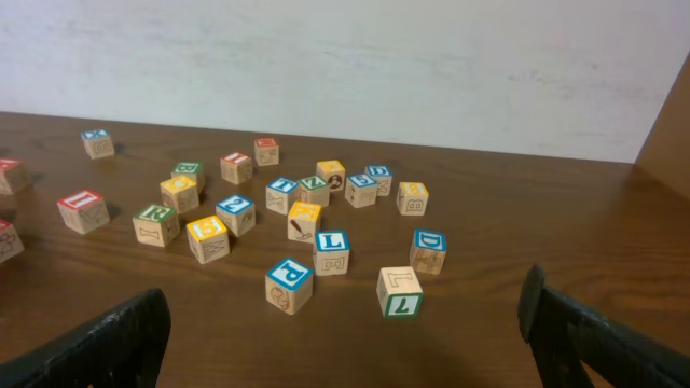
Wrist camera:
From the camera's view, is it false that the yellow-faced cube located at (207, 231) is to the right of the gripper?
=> yes
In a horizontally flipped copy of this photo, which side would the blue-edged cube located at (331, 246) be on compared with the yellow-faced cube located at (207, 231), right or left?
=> left
